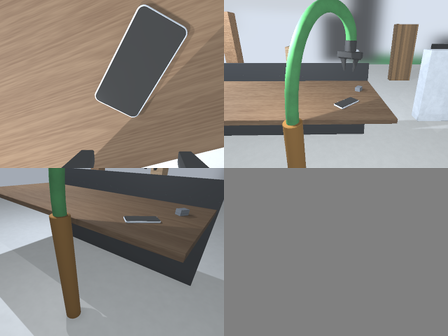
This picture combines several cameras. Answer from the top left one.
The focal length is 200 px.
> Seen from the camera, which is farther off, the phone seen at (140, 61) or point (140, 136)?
point (140, 136)
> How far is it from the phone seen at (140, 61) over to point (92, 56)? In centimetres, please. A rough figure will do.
~7 centimetres
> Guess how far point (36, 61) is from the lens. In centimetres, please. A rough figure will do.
~32 centimetres
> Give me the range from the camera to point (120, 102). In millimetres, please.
~314 millimetres
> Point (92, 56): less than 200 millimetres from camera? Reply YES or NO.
NO
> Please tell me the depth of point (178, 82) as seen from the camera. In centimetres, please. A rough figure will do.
~30 centimetres
